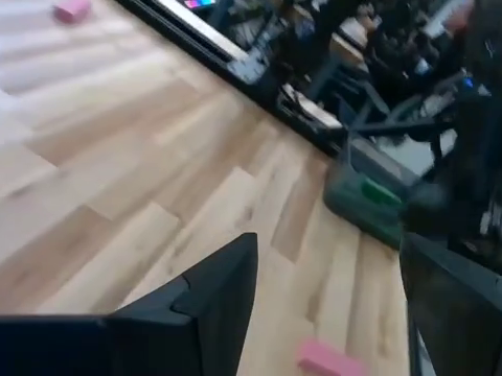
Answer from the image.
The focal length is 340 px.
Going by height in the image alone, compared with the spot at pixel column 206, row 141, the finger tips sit lower.
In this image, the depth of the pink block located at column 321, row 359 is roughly 0.340 m.
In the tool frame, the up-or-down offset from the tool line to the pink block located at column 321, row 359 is 0.221 m down.
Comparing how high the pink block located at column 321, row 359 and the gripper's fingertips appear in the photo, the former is lower.
